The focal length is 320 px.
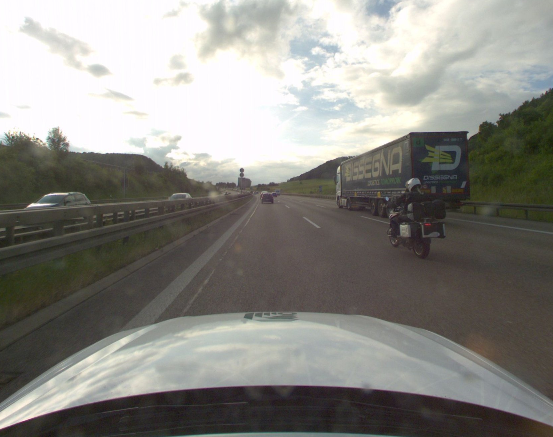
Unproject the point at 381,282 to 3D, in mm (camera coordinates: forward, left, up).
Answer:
(5571, -1737, -1037)

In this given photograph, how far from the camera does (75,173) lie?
1957 inches

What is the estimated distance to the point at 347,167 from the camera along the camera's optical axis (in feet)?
84.5

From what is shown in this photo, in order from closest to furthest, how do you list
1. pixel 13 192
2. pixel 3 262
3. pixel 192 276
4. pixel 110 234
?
pixel 3 262
pixel 192 276
pixel 110 234
pixel 13 192

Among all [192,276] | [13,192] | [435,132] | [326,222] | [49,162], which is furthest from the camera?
[49,162]

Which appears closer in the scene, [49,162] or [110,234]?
[110,234]

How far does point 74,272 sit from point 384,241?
8177 mm

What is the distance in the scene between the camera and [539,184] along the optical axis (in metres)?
23.0

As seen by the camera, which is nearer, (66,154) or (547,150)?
(547,150)

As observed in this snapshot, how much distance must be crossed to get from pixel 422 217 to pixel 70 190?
47.2 meters

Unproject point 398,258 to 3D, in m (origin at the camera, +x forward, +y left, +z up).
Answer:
(7.52, -2.75, -0.86)

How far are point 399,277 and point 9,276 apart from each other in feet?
19.2

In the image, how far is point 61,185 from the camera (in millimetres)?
40867

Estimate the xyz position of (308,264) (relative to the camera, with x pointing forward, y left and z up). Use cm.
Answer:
(696, -66, -94)

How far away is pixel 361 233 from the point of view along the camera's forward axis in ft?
39.7

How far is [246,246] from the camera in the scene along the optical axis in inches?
373

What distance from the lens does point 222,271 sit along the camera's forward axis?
21.3 ft

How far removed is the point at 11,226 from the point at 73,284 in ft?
3.84

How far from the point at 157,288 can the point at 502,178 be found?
31.0 m

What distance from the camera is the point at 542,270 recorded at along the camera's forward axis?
6.33 meters

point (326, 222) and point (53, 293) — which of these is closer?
point (53, 293)

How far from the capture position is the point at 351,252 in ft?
27.2

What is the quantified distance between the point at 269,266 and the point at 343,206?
72.0ft
